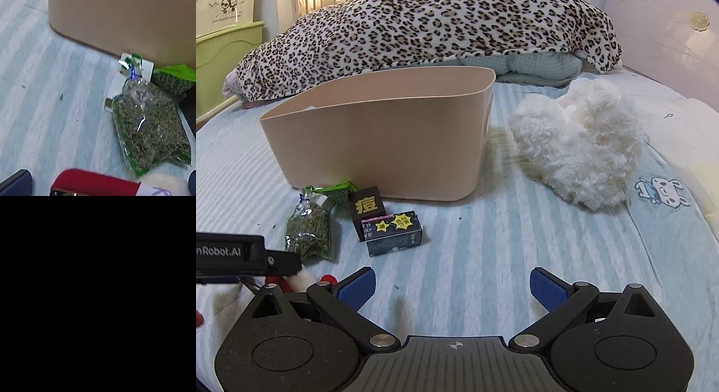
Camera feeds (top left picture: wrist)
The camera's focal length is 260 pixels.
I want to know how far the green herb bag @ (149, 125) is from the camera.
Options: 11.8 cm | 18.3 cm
18.3 cm
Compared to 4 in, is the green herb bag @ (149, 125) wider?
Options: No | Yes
No
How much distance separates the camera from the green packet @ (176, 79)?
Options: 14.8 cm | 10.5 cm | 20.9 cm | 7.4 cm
20.9 cm
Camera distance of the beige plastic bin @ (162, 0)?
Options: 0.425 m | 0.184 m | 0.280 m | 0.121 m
0.184 m
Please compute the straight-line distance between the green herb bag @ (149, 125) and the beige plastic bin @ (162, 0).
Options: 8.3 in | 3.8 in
3.8 in
